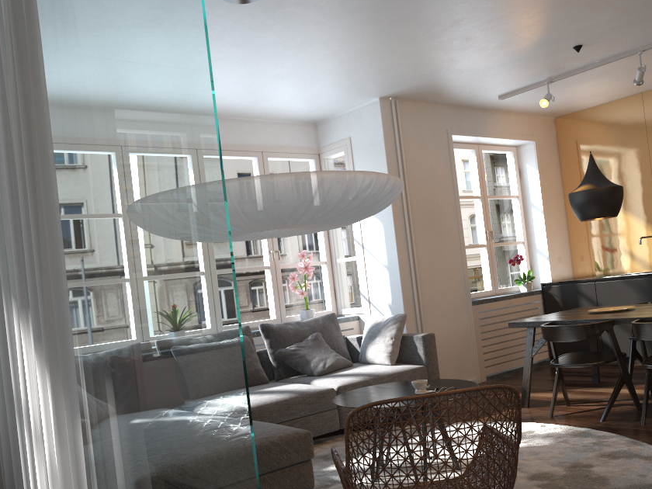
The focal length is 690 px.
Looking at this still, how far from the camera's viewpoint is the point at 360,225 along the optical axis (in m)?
6.61

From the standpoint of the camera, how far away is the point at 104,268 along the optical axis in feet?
8.27

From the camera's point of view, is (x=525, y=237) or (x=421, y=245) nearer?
(x=421, y=245)

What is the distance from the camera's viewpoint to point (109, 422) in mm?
2575

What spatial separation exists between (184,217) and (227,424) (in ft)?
1.99

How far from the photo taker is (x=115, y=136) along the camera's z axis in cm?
237

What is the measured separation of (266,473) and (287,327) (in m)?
2.51

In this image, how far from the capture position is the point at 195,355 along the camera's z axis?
6.61 feet

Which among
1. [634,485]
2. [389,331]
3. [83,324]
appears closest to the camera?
[83,324]

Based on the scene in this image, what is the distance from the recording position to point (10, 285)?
3.12 meters

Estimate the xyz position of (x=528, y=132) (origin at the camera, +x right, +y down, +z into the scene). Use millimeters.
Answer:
(2278, -1261, 7746)

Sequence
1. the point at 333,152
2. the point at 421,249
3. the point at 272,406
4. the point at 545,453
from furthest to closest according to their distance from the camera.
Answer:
the point at 333,152
the point at 421,249
the point at 272,406
the point at 545,453

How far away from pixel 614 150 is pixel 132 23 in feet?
21.5

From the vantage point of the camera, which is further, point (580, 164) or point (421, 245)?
point (580, 164)

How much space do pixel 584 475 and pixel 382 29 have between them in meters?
3.03

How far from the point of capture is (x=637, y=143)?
734cm

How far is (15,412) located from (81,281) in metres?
0.93

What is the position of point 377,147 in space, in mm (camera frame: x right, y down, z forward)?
(477, -896, 6373)

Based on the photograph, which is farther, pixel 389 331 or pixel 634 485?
pixel 389 331

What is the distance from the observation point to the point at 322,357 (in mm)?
5519

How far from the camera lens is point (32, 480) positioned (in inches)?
118

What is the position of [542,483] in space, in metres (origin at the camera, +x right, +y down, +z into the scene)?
(1.10, 1.22, 3.42)

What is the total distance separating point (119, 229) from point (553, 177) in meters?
6.56
